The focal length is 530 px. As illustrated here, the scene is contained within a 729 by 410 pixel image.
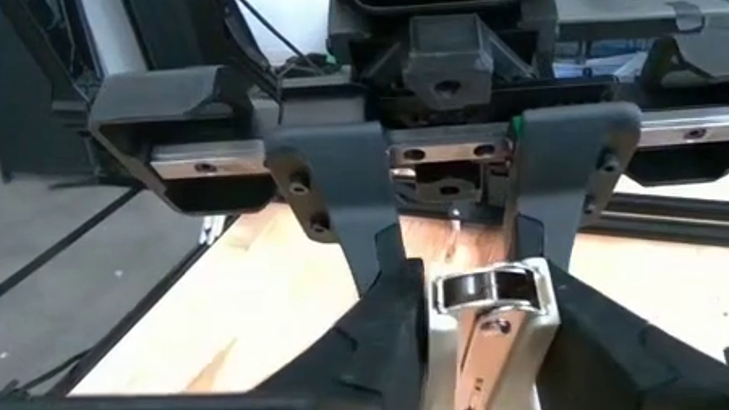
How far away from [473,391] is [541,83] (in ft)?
0.28

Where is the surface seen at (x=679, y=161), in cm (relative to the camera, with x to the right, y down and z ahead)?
(10.4, -1.4, 16.0)

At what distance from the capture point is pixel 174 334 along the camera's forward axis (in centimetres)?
58.8

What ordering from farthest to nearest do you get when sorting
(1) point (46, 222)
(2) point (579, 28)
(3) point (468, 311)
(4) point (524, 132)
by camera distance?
1. (1) point (46, 222)
2. (2) point (579, 28)
3. (4) point (524, 132)
4. (3) point (468, 311)

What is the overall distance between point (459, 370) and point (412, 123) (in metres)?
0.08

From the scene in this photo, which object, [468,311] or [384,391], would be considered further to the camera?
[468,311]

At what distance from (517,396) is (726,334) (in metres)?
0.51

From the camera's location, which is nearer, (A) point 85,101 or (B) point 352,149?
(B) point 352,149

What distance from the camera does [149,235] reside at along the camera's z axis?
2.32 m

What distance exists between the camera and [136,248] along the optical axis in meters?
2.25

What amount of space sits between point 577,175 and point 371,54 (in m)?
0.06

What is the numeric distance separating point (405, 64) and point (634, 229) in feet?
1.91

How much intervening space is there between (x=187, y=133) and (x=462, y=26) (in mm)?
81

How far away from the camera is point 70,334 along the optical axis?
6.123ft

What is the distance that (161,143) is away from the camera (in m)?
0.15

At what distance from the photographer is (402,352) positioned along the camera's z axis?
7.0 centimetres

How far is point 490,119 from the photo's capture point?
0.471ft

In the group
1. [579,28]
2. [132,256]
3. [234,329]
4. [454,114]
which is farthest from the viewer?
[132,256]

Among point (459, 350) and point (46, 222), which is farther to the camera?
point (46, 222)

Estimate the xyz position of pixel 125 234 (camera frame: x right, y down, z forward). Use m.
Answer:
(-1.000, 0.121, 2.355)

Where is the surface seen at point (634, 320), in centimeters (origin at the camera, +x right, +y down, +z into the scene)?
(3.9, 1.7, 7.2)

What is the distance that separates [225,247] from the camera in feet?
2.34

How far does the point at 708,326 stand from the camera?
486 mm
